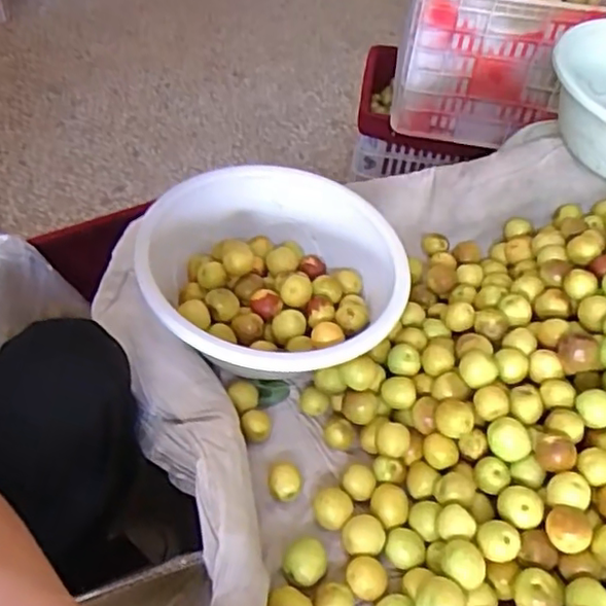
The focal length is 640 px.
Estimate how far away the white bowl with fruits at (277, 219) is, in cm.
70.0
